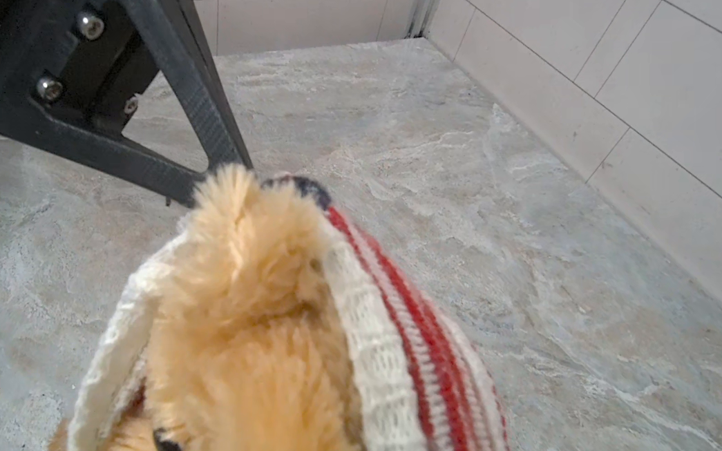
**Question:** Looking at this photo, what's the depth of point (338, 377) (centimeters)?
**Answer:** 8.8

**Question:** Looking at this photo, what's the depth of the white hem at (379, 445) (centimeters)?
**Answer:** 8.2

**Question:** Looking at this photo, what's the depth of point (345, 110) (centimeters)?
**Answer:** 64.9

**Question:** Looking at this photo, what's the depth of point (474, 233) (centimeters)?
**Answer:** 54.8

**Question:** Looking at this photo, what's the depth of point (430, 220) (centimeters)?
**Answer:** 54.3

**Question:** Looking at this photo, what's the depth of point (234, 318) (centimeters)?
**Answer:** 9.1

